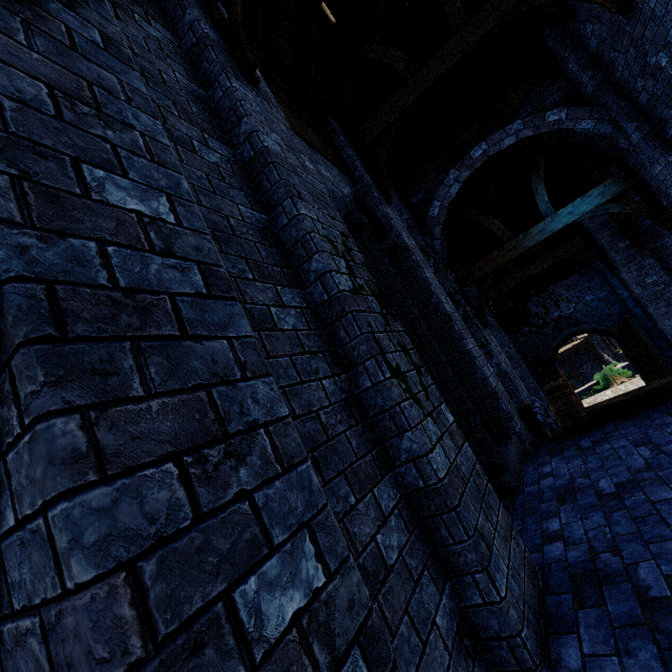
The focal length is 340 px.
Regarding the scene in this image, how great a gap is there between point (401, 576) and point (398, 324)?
1.98 m

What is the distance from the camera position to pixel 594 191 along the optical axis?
7988 mm

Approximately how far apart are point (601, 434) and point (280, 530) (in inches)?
219

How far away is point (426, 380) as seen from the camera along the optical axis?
3006mm

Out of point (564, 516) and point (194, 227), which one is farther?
point (564, 516)

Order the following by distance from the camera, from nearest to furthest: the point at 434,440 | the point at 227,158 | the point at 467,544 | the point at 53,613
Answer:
the point at 53,613
the point at 467,544
the point at 434,440
the point at 227,158

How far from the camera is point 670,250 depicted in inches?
449

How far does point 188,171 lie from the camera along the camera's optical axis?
89.9 inches

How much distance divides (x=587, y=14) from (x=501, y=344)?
10028mm

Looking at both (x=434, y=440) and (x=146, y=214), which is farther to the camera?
(x=434, y=440)

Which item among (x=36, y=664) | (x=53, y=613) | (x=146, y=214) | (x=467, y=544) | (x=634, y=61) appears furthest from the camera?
(x=634, y=61)

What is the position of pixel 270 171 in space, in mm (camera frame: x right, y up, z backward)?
(-556, 1392, -2846)

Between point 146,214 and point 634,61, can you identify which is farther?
point 634,61

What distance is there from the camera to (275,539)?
41.3 inches

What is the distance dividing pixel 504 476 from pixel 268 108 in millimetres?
4580

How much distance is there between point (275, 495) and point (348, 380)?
4.68 ft

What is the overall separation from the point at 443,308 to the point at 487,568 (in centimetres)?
437

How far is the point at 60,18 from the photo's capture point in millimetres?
1560

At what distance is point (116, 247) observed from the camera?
114 cm

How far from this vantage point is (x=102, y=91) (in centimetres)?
152

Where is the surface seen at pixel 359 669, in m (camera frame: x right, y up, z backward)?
(0.07, -1.03, -1.04)

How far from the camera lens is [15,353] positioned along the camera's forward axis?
0.82 meters

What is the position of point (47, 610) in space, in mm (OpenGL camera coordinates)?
(-649, -618, -756)
